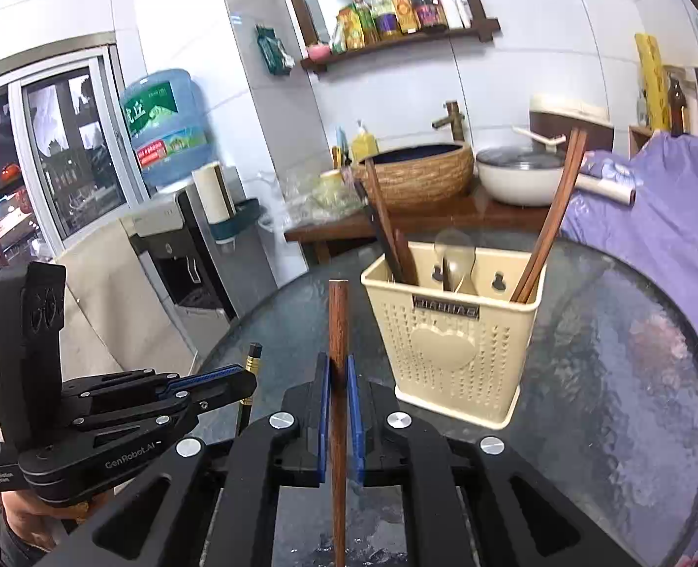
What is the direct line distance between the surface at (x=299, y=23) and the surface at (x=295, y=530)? Around 147.2 centimeters
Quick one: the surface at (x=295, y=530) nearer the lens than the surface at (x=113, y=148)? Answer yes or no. Yes
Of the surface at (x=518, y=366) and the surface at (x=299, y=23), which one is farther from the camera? The surface at (x=299, y=23)
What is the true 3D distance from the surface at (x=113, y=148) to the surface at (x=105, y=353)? Around 76.5 centimeters
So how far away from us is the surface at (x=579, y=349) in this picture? Around 29.1 centimeters
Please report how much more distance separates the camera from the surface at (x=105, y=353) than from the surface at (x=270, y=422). Around 71.0 centimeters
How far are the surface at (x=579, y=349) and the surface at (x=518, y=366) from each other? Around 18.0 centimeters
